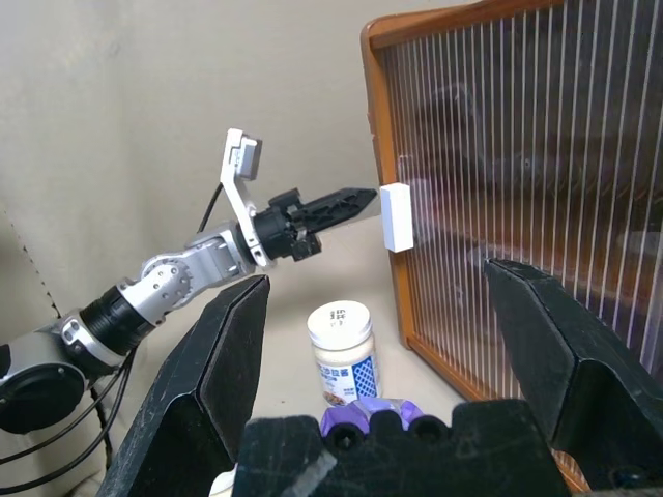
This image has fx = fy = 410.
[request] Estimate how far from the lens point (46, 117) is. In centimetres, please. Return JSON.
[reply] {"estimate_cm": 68.9}
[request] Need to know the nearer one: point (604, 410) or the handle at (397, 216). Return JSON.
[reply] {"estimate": "point (604, 410)"}
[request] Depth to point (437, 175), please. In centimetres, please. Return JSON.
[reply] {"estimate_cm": 31.9}
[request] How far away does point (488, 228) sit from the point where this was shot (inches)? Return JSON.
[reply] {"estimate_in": 10.9}
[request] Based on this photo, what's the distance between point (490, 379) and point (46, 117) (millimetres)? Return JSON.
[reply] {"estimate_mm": 791}
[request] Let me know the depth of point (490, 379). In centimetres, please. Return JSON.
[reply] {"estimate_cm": 31.8}
